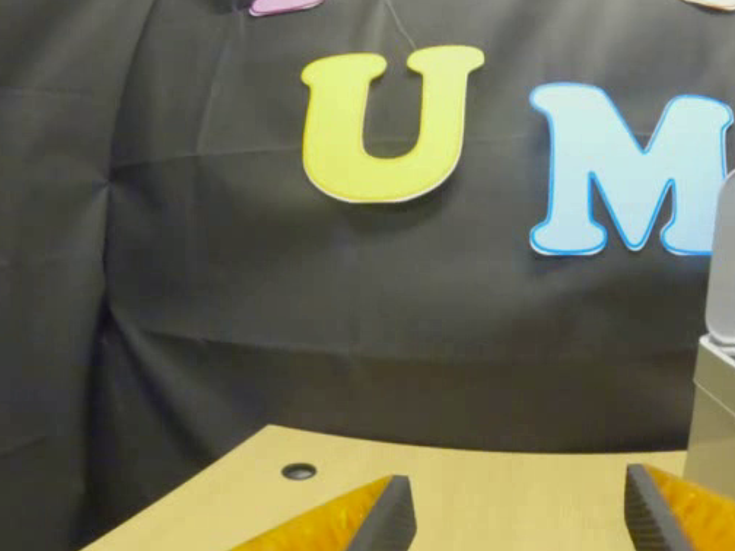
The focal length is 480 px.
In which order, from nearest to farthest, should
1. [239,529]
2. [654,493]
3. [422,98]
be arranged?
[654,493], [239,529], [422,98]

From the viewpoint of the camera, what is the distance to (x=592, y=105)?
64.9 centimetres

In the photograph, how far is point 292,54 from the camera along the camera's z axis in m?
0.835

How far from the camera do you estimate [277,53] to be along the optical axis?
847mm

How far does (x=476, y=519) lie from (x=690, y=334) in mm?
477

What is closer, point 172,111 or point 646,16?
point 646,16

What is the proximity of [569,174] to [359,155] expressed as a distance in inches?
14.08

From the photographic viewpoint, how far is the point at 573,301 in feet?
2.233

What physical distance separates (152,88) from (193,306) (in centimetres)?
58.7

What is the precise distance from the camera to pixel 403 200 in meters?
0.766

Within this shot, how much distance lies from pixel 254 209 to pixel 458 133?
1.338ft

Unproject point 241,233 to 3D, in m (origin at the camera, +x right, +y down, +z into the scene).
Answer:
(-0.248, -0.088, 0.879)

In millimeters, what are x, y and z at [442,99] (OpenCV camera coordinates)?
(112, -337, 732)

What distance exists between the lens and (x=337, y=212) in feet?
2.653

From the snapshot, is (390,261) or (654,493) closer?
(654,493)

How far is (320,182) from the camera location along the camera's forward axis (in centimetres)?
81.7

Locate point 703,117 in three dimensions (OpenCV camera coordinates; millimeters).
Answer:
(534, -309, 580)

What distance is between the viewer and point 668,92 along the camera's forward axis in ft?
1.996

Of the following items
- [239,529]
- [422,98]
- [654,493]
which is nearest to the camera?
[654,493]

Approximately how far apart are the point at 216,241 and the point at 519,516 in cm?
76.1

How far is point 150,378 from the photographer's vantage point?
1.000m

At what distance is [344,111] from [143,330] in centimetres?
69.5
